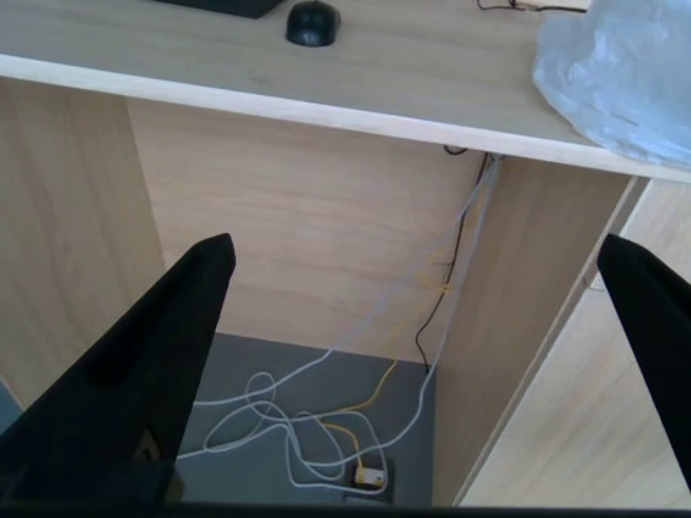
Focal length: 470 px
For this image, determine the depth of the floor near [313, 435]. I need it in cm. Leave out the unit.
121.6

Determine whether pixel [674, 160] is positioned farther from the camera than pixel [451, 266].
No

How far does the camera sit from pixel [671, 179], in cm? Leave out the unit.
39.3

Can you estimate how far pixel [403, 289] is from the floor near [313, 435], in cm? Leave out the unit.
44.5

